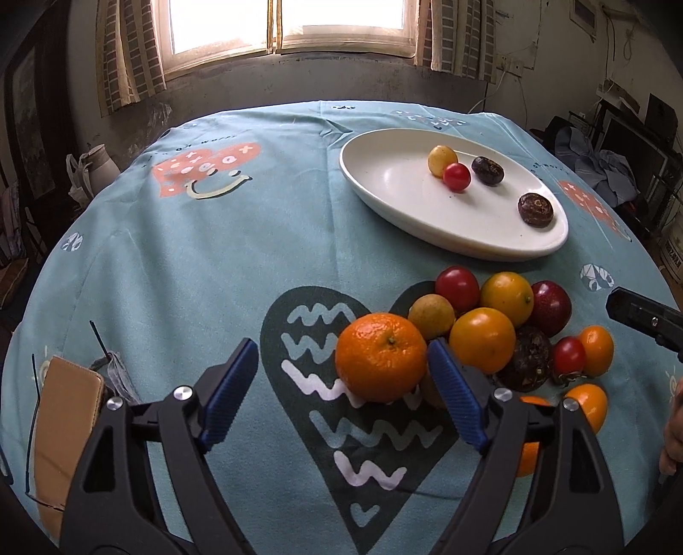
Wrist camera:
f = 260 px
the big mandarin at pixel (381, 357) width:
4 cm
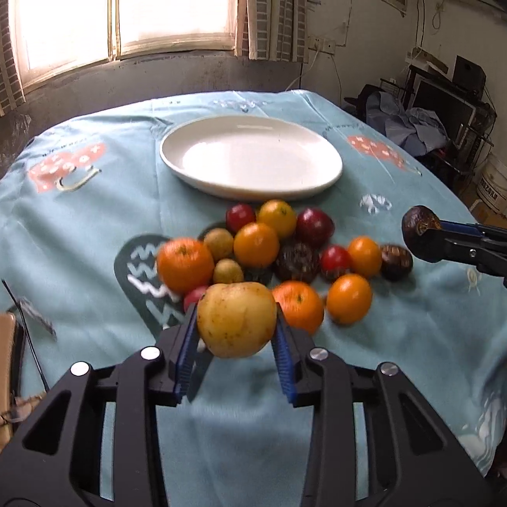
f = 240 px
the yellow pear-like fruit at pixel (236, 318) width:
3 cm
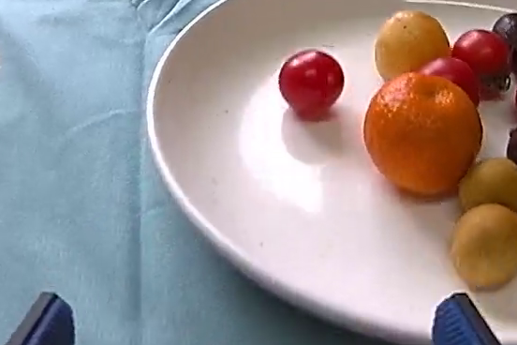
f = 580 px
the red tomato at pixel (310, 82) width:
3 cm
